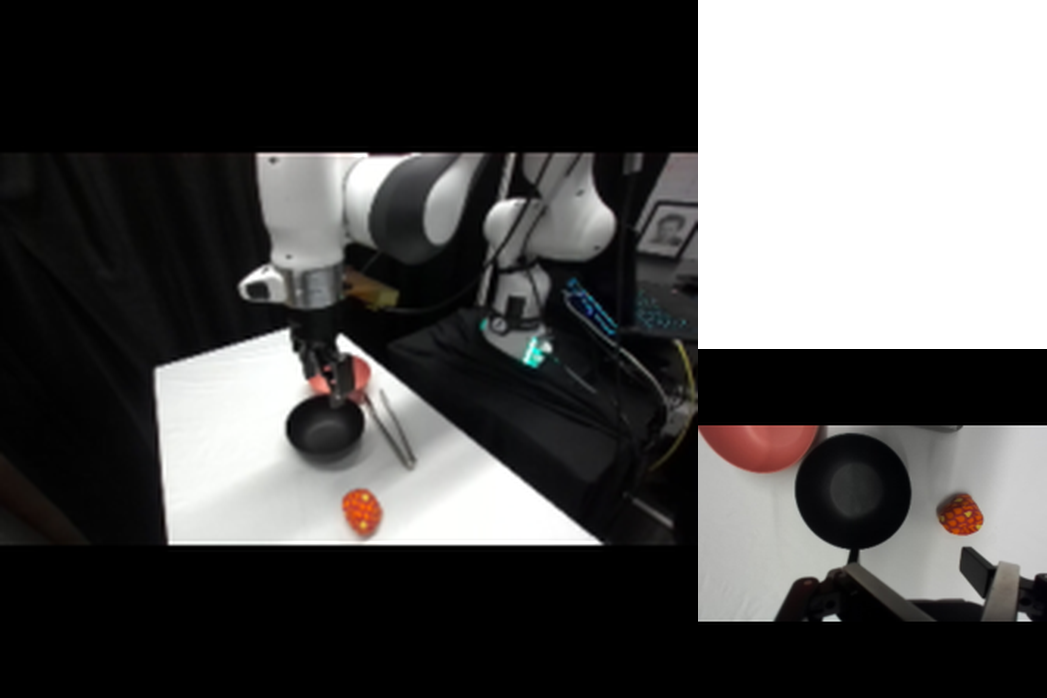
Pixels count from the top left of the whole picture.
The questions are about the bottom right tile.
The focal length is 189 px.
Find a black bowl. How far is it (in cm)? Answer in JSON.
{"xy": [853, 491], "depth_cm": 33.7}
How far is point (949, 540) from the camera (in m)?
0.363
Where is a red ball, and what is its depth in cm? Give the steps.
Location: (960, 515)
Edges: (945, 526), (975, 506)
Size in pixels = √((975 - 945)² + (526 - 506)²) = 36 px
Actual size ≈ 5.5 cm
Distance = focal length · actual size / size in pixels = 189 · 5.5 / 36 = 28.9 cm
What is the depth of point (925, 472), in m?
0.328
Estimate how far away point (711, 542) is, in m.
0.375
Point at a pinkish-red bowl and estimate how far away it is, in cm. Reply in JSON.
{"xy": [760, 446], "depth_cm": 32.0}
